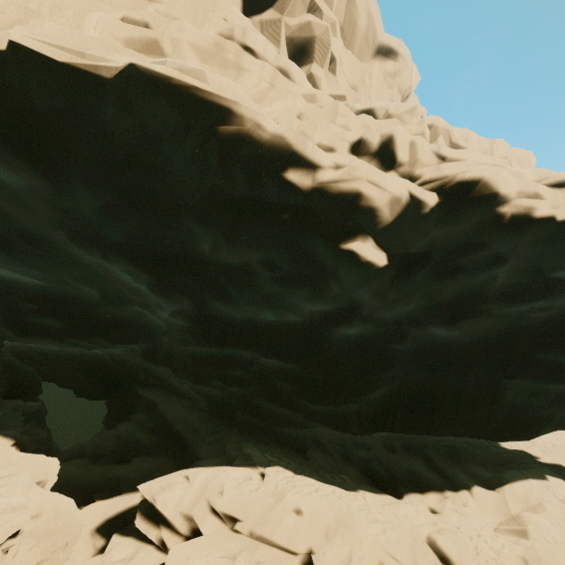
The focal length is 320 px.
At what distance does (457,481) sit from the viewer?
1078 cm

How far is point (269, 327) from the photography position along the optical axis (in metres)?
9.38

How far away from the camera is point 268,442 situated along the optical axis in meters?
12.4

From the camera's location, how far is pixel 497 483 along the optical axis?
10.6 meters

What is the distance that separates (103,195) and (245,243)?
3.06 metres

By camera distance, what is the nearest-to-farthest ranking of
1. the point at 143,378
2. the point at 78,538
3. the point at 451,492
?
the point at 78,538, the point at 451,492, the point at 143,378

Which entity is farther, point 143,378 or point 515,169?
point 143,378

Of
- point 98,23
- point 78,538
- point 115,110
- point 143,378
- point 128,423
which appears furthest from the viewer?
point 143,378

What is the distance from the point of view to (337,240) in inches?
257

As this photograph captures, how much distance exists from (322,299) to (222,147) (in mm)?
4305

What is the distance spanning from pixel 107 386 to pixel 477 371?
16.0 meters

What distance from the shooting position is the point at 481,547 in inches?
285

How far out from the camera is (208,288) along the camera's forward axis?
823 centimetres

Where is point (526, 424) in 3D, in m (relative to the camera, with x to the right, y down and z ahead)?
(9.66, 5.65, 12.67)

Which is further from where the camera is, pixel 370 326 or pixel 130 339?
pixel 130 339

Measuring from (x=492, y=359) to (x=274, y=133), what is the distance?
10.1 metres

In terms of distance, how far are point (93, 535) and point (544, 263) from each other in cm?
1284

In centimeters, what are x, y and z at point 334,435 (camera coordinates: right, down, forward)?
(221, 658, 1367)

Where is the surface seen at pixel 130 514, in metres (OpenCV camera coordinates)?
(-3.93, 5.99, 8.19)

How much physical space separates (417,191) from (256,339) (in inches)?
219

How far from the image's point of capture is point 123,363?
1475cm

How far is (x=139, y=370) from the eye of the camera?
1511cm

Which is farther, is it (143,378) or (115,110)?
(143,378)
